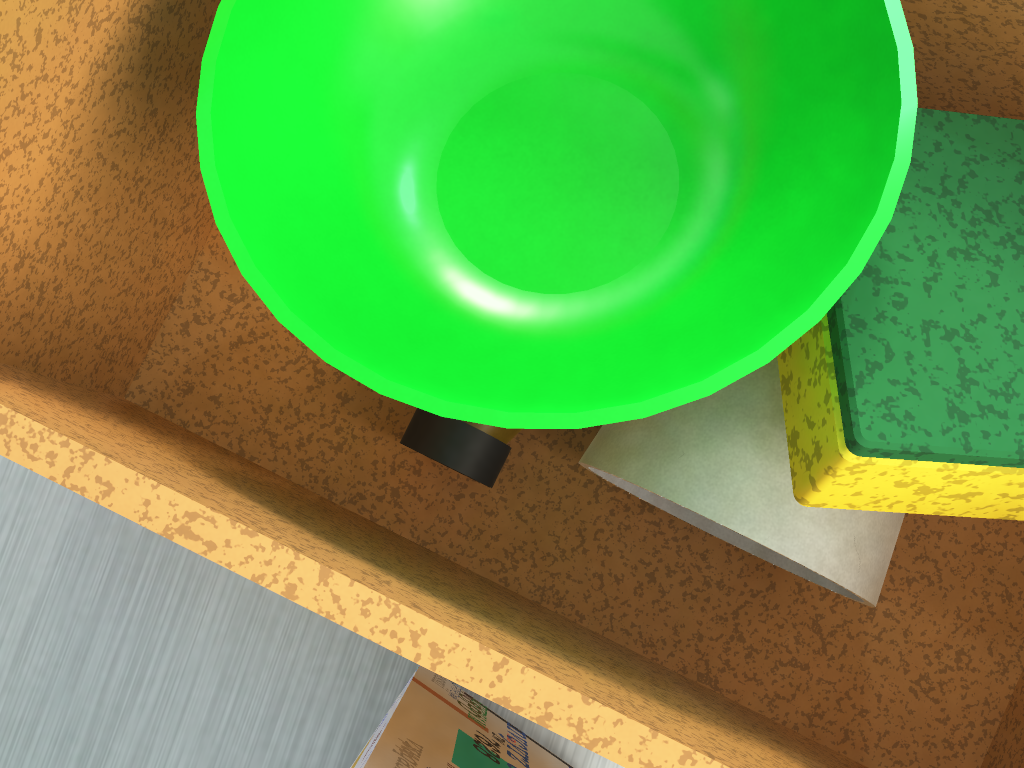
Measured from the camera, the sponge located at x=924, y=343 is 23.5 centimetres away.
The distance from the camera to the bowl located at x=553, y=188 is 27.2 centimetres.
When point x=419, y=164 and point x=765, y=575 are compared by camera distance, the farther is point x=765, y=575.
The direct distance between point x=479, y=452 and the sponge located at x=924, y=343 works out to 13.4 centimetres.
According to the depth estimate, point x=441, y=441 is 32.8 centimetres from the camera.
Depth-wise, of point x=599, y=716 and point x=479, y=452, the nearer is point x=599, y=716.
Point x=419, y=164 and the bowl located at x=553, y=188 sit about 3.2 centimetres from each other.
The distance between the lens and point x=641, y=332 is 25.5 centimetres.
